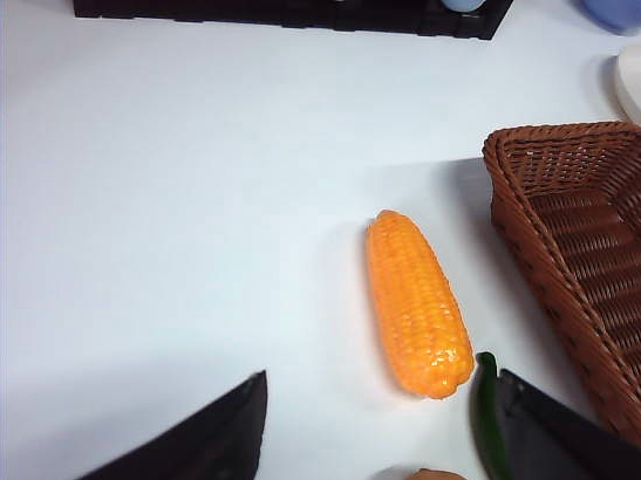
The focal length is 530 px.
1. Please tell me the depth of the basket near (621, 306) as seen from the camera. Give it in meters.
approx. 0.414 m
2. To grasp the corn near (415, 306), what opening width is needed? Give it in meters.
approx. 0.053 m
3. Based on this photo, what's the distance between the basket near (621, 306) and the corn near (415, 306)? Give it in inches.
approx. 7.5 in
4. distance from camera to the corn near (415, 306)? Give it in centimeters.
approx. 31.8 cm
